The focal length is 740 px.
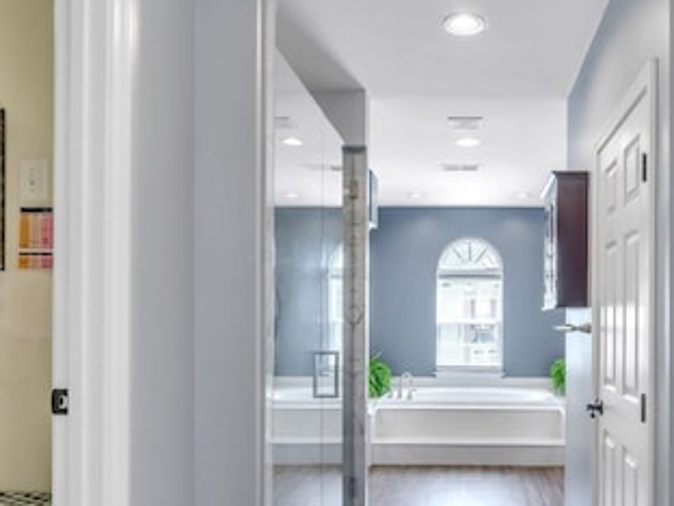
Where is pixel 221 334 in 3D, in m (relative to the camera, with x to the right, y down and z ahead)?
(-0.31, 0.23, 2.13)

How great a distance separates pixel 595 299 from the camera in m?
3.16

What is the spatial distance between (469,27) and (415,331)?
550cm

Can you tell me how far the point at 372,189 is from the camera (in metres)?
5.32

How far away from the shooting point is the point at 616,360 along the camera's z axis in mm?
2690

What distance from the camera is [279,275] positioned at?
2.72m

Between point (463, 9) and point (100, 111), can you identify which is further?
point (463, 9)

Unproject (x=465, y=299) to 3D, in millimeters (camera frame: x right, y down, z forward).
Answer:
(1493, 536, 8481)

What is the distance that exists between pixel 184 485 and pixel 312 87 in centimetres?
286

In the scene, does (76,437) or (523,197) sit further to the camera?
(523,197)

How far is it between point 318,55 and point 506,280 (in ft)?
16.5

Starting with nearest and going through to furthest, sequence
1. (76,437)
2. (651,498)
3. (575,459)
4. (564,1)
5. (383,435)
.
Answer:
1. (76,437)
2. (651,498)
3. (564,1)
4. (575,459)
5. (383,435)

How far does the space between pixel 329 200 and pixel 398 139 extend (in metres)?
1.96

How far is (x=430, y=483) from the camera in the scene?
5615mm

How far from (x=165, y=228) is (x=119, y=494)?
2.16 feet

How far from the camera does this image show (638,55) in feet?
7.92

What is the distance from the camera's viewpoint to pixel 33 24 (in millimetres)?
2216

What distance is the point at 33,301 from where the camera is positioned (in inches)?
85.6

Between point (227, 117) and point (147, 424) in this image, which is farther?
point (227, 117)

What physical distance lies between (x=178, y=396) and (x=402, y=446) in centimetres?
458

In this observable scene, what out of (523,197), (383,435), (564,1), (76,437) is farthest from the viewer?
(523,197)

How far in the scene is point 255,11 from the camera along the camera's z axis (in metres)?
2.19

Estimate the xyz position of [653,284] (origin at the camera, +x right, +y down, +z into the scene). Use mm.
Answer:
(937, 89, 2089)
